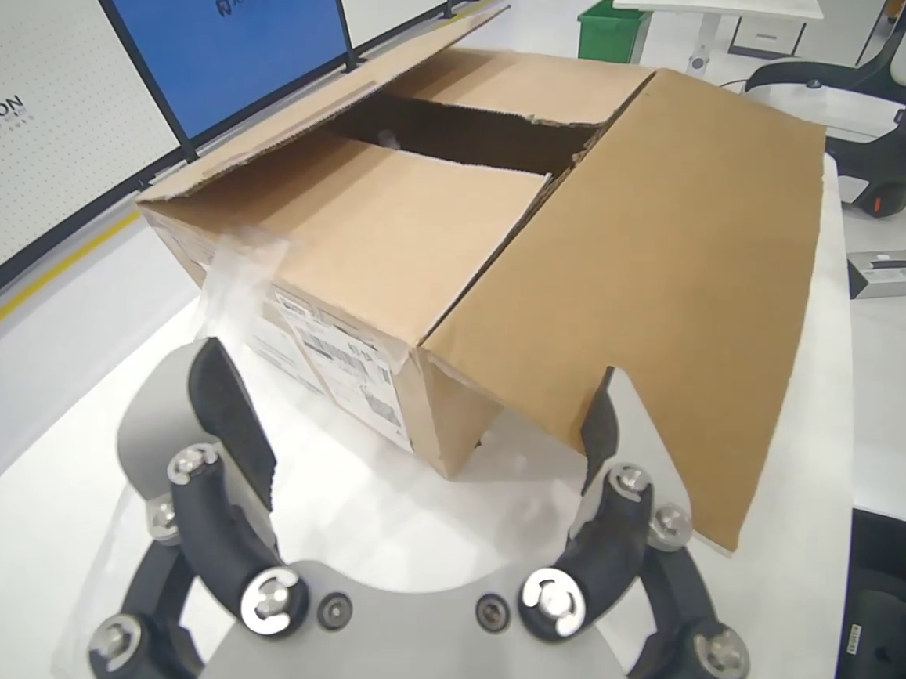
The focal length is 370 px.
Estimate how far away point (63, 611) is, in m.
0.248
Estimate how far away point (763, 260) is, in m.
0.163
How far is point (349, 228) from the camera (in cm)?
18.7
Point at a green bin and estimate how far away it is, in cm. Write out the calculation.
Pixel: (608, 27)
Endpoints: (580, 26), (646, 34)
Size in the image = sqrt((646 - 580)^2 + (34 - 26)^2) = 66 px
Physical size ≈ 26.7 cm
Depth = focal length * physical size / size in the image = 370 * 26.7 / 66 = 149.7 cm
